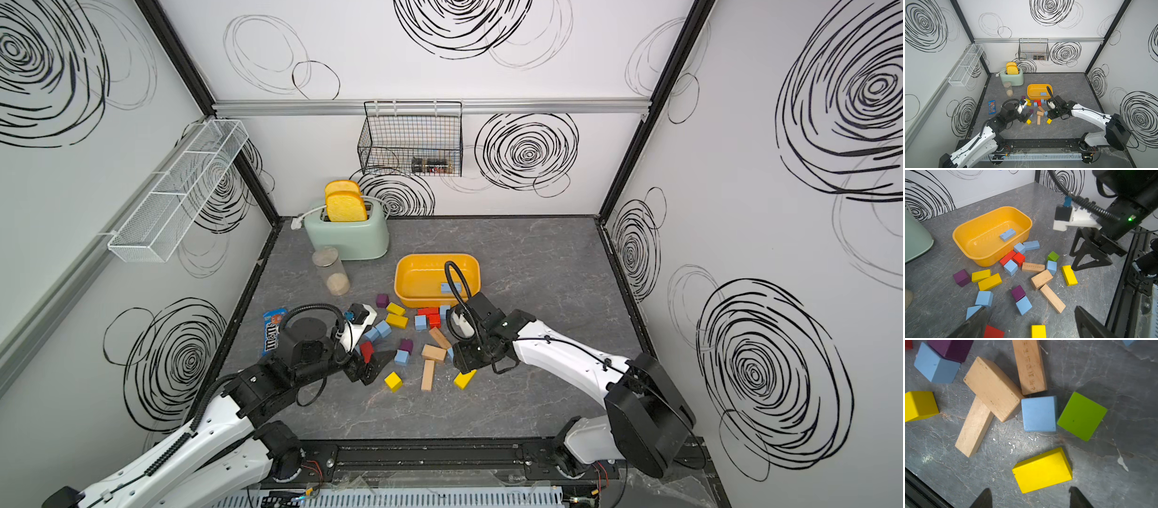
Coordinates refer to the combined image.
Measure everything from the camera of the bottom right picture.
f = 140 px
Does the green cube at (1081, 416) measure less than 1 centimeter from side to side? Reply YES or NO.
NO
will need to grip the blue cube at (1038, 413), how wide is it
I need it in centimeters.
I'd say 3.1 centimeters.
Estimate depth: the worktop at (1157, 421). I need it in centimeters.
The depth is 12.3 centimeters.
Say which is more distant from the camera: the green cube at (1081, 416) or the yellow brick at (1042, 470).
The yellow brick is the more distant one.
